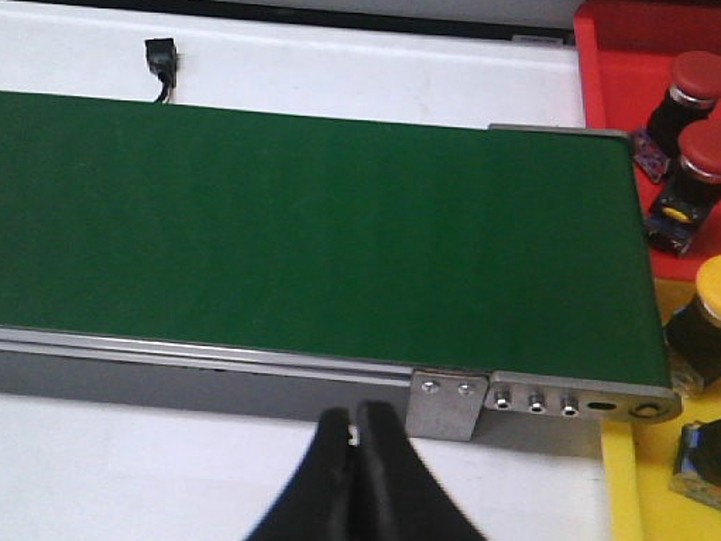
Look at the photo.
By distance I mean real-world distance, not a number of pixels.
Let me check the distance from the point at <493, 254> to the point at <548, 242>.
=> ~1.1 inches.
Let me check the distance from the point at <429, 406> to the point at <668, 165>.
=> ~9.2 inches.
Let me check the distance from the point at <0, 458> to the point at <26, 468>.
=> ~0.6 inches.
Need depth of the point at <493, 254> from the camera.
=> ~13.2 inches.
